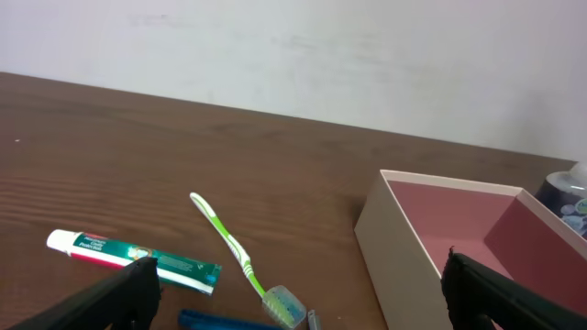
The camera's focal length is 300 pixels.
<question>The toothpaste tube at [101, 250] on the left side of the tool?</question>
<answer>yes</answer>
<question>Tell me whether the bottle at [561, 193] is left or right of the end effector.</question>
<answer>right</answer>
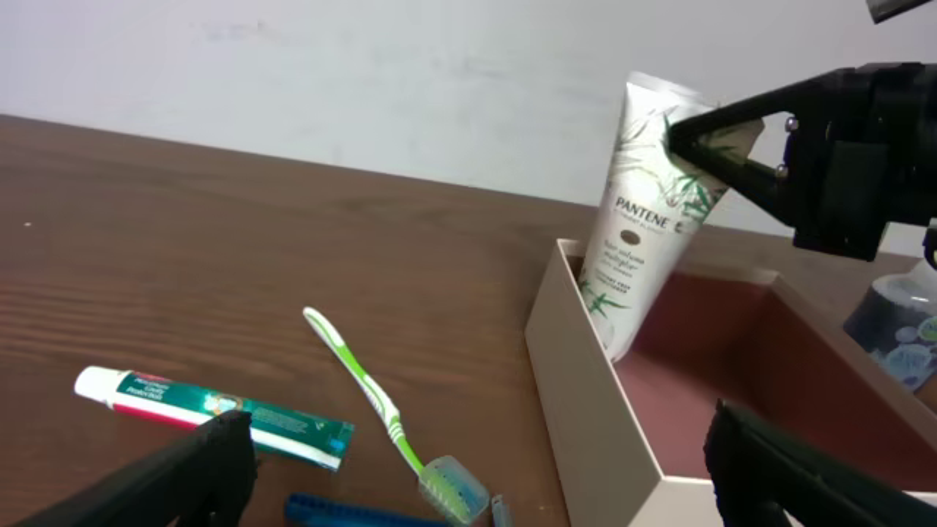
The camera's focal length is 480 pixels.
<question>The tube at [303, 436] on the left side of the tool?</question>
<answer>yes</answer>
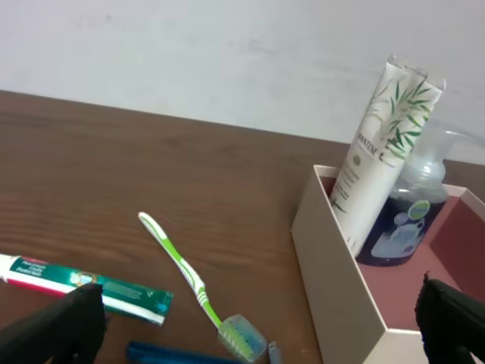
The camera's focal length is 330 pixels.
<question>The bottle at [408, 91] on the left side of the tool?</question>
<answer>no</answer>
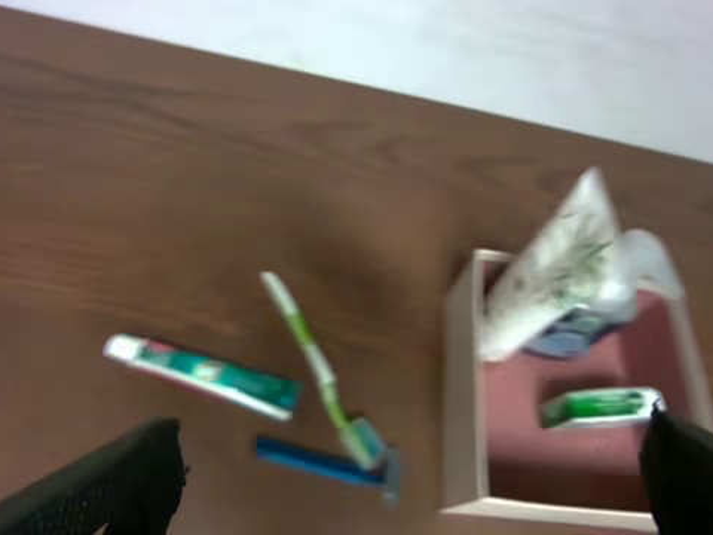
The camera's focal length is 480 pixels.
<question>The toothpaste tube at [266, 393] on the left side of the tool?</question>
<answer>yes</answer>
